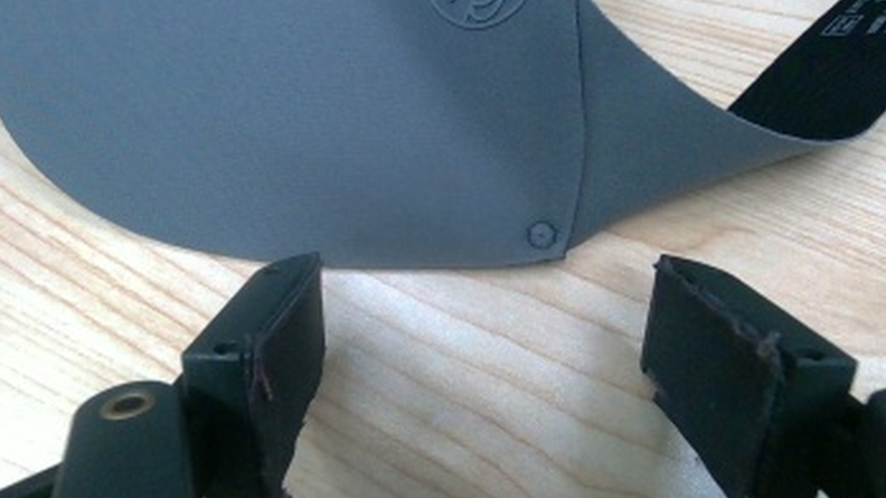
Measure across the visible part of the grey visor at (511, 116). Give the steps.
Actual size ≈ 19.6 cm
Edges: (1, 116), (877, 116)
Apparent size = 877 - 1 = 876 px
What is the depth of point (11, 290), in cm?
11.7
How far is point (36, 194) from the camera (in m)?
0.129
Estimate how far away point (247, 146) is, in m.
0.115
